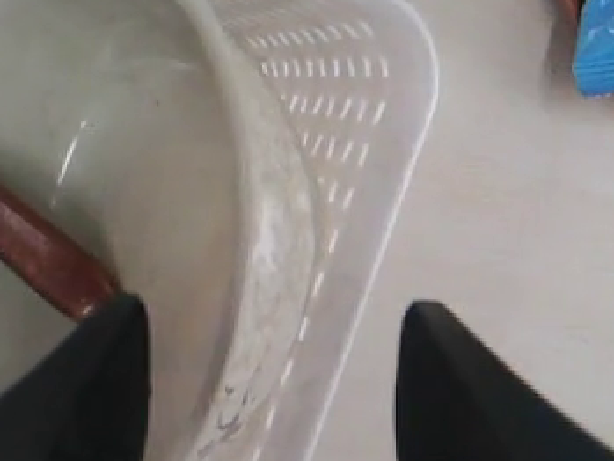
which is deeper the surface at [597, 90] or the surface at [65, 67]
Answer in a sentence. Answer: It would be the surface at [597, 90].
How far are the surface at [507, 451] and the surface at [414, 345] from each other, in cm? No need to be exact. Tell me briefly. Answer: Roughly 3 cm.
Which one is closer to the lens, the bowl at [44, 197] or the surface at [507, 451], in this image? Answer in a sentence. Answer: The closer one is the surface at [507, 451].
